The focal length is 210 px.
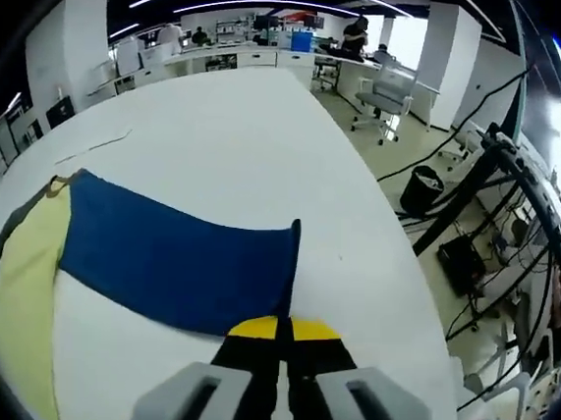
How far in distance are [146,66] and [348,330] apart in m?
2.598

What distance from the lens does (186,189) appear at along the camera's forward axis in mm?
238

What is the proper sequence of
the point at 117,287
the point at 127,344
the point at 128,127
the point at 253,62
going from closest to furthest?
1. the point at 127,344
2. the point at 117,287
3. the point at 128,127
4. the point at 253,62

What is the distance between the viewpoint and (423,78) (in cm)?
257.4

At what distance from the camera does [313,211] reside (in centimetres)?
22.5

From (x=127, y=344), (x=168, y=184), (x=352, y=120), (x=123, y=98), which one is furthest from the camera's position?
(x=352, y=120)

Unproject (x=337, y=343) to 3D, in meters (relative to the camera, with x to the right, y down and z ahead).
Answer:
(0.025, 0.059, 0.075)

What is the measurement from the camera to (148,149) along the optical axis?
12.01 inches

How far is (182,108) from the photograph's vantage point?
434 mm

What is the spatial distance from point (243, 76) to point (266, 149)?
1.879 ft

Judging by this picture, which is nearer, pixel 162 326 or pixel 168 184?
pixel 162 326

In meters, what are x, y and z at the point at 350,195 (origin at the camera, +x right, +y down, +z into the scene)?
(0.086, -0.018, 0.246)

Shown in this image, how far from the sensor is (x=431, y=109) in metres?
2.608

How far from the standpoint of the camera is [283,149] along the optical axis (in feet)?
1.001

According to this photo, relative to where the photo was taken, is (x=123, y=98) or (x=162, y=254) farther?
(x=123, y=98)

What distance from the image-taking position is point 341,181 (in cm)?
26.3

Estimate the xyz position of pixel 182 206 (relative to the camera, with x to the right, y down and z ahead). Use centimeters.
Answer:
(-11.3, -0.5, 22.0)

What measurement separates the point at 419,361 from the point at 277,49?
2.618 metres

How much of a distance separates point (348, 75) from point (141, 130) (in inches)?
124.08

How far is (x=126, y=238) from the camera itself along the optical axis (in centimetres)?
17.8

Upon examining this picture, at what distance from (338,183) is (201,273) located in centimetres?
19.2

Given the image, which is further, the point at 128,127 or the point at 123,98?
the point at 123,98

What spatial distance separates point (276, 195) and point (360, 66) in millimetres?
2968
